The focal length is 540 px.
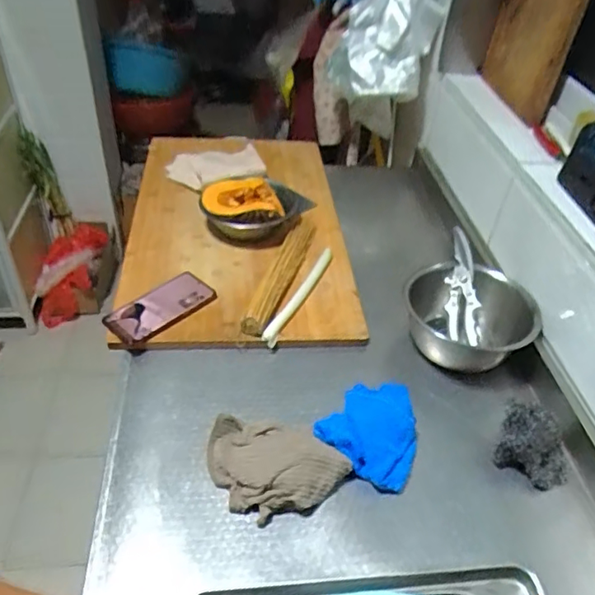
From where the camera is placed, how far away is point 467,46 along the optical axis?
113.1 centimetres

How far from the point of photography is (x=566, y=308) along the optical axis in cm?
86.2

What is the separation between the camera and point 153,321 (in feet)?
2.617

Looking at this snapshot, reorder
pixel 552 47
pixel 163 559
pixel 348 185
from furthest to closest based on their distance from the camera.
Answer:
pixel 348 185 > pixel 552 47 > pixel 163 559

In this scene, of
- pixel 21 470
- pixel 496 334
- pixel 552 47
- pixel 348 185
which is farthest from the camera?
pixel 21 470

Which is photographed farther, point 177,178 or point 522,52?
point 177,178

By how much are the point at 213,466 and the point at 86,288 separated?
1.339 m

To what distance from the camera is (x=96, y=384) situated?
63.85 inches

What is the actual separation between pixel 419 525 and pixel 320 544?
0.117 metres

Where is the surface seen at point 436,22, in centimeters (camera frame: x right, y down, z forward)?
(28.7, -56.9, 112.6)

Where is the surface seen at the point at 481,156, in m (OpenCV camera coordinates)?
(0.345, -0.264, 1.021)

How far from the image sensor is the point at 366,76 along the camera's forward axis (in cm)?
116.1

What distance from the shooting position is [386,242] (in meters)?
1.169

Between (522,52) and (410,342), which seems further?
(522,52)

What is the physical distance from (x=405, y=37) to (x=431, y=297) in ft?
2.043

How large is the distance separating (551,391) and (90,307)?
152.2 cm

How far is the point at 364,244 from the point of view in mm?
1187

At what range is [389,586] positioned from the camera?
1.903 feet

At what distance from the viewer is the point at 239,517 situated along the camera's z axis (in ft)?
2.011

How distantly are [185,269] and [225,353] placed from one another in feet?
0.623

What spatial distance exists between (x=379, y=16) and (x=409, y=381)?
0.824 m

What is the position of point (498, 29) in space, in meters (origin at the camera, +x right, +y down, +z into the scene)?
(0.395, -0.529, 1.073)

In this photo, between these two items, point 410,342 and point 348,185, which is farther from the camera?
point 348,185
